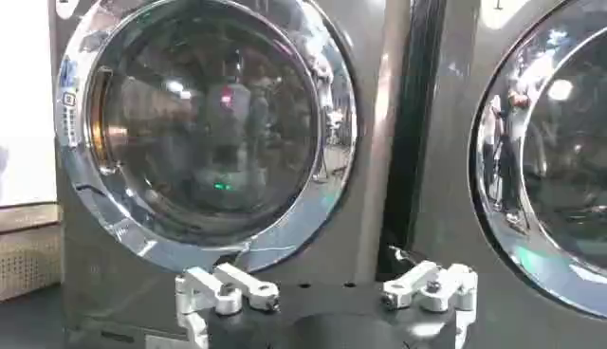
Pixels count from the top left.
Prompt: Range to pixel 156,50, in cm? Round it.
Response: About 59 cm from the camera.

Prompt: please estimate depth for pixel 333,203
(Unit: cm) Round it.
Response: Approximately 59 cm.

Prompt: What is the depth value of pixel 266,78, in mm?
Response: 611 mm.

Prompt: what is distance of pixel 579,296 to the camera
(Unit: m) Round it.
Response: Roughly 0.56 m.

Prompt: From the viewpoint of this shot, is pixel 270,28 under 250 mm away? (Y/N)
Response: N

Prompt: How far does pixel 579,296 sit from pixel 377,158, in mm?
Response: I get 441 mm.

